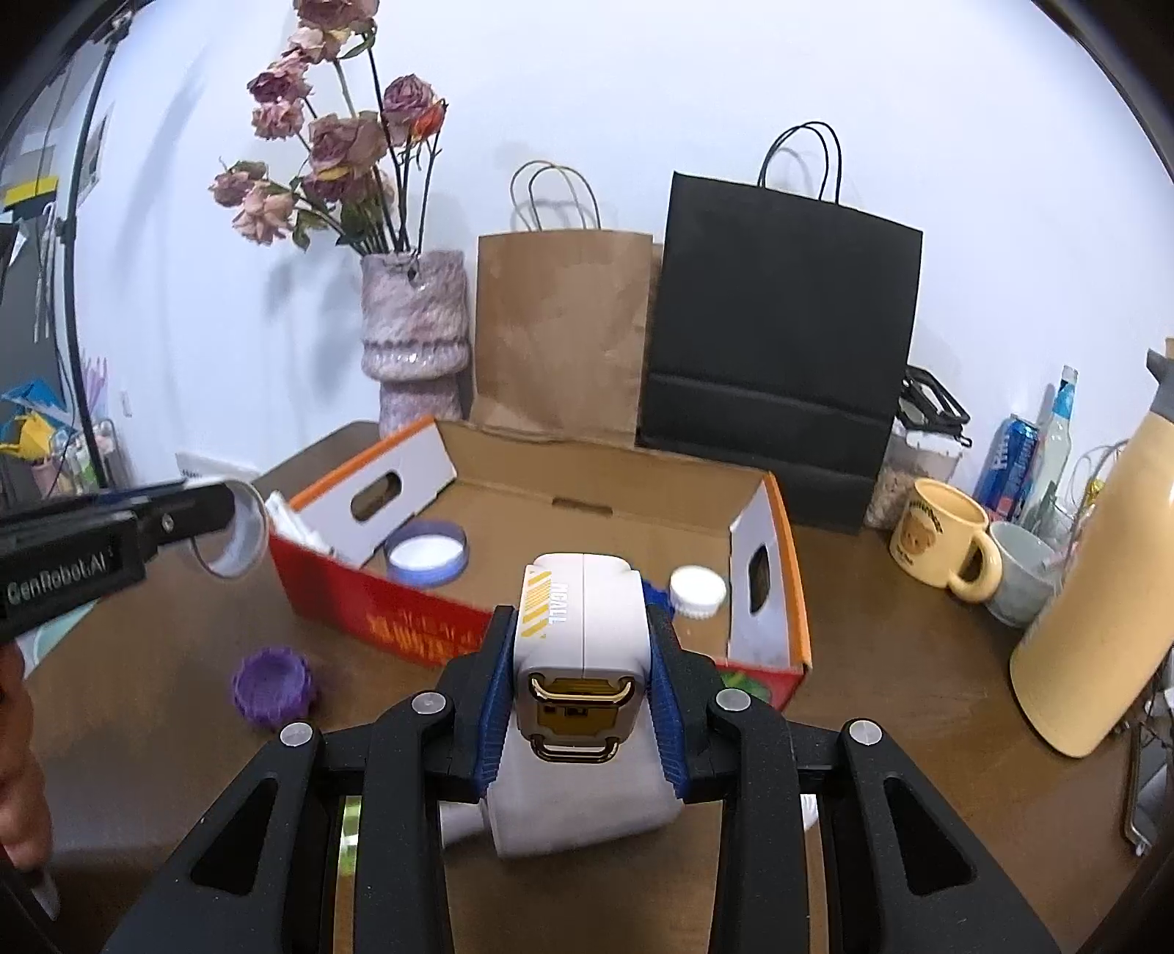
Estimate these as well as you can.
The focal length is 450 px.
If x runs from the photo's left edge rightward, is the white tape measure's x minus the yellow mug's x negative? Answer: yes
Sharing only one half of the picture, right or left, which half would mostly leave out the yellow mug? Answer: left
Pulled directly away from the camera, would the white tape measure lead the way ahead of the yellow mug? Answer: no
